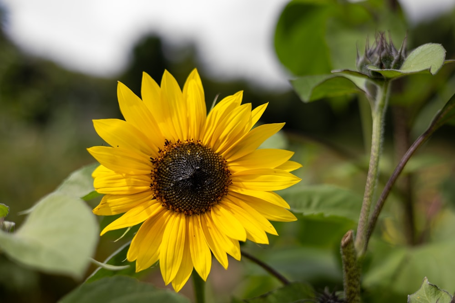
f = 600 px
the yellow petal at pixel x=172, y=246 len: 0.05m.
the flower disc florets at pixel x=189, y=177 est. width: 0.05m.
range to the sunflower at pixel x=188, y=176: 0.42m.
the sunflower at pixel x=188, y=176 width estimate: 0.14m.
